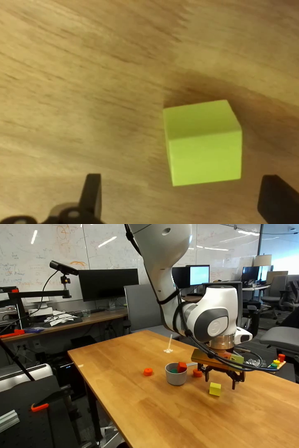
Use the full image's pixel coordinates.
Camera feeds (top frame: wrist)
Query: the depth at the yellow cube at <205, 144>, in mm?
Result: 140
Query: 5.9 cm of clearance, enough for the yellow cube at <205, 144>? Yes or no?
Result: yes
